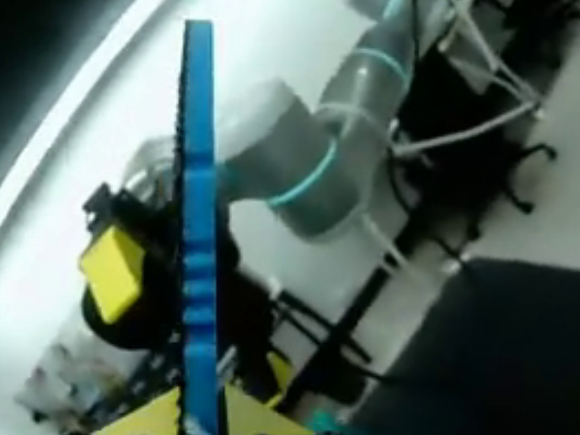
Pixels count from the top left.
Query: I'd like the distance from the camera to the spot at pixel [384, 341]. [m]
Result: approx. 2.776 m
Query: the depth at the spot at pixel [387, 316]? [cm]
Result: approx. 293.9 cm
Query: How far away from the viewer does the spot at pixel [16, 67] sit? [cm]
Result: approx. 268.3 cm
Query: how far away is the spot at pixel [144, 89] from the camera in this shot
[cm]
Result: approx. 305.3 cm
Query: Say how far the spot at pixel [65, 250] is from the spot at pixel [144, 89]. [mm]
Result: approx. 1279 mm
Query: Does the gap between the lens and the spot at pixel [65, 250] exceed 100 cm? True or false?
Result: true
